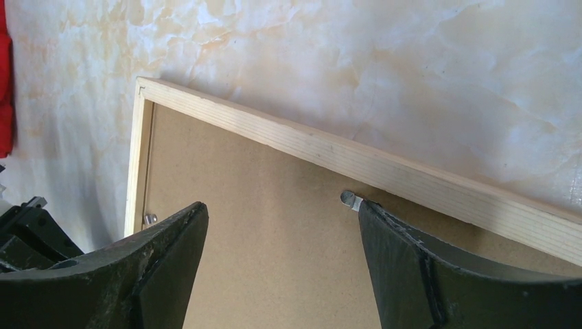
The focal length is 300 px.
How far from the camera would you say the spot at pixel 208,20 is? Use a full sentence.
The z-distance from the camera to the spot at pixel 208,20 is 209 mm.
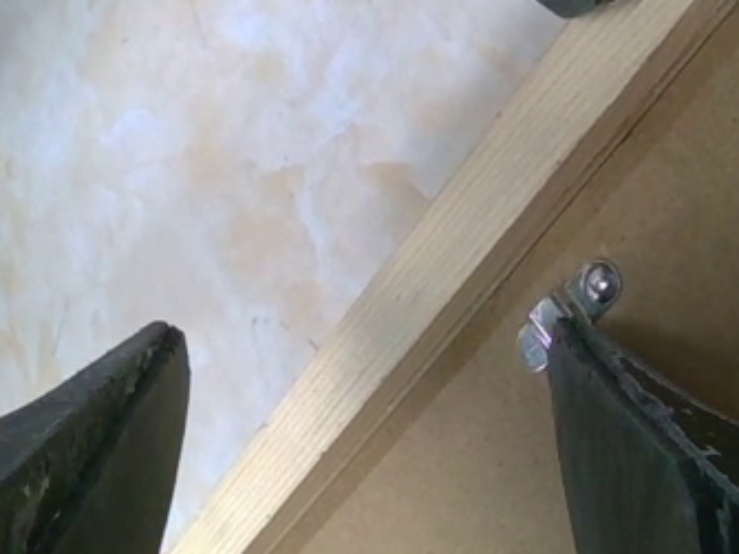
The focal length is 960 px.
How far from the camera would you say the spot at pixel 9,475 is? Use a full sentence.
The z-distance from the camera to the spot at pixel 9,475 is 88 mm.
